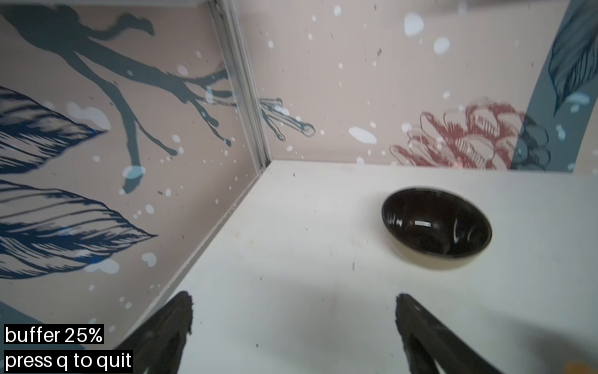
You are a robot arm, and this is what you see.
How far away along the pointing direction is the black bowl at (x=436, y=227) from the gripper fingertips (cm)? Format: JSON {"answer_cm": 16.6}
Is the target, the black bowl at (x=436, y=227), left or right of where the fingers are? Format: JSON {"answer": "right"}
